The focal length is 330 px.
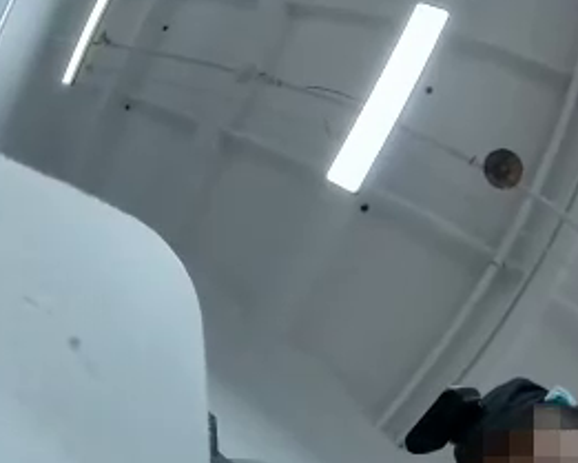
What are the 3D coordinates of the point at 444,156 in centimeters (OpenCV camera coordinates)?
(107.9, -53.7, 234.2)

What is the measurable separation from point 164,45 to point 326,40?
1.893 m

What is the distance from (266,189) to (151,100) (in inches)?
72.19

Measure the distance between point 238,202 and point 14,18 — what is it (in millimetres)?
3599

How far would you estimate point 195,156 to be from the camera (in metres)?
3.195

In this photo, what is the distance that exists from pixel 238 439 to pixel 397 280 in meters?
1.528

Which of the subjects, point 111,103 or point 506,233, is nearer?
point 506,233

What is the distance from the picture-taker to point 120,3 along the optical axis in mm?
3694

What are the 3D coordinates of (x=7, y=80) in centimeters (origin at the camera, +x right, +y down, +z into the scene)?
(-335.2, -209.0, 320.4)

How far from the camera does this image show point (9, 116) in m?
3.386

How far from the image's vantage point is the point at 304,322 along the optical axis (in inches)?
100.65

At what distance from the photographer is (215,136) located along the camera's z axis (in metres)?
3.137

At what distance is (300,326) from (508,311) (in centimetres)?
144.4

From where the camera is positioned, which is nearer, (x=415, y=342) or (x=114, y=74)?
(x=415, y=342)

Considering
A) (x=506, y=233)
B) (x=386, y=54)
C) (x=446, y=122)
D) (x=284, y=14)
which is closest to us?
(x=506, y=233)

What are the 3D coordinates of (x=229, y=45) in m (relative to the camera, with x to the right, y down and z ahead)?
(-0.531, -1.895, 3.230)

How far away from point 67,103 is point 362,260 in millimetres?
3964

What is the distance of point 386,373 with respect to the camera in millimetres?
2233

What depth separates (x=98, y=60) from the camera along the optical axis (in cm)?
360.3

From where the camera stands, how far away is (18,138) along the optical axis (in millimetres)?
3494

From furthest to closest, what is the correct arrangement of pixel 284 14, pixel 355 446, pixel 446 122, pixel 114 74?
pixel 114 74 > pixel 284 14 > pixel 446 122 > pixel 355 446

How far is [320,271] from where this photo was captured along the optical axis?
2.585 meters
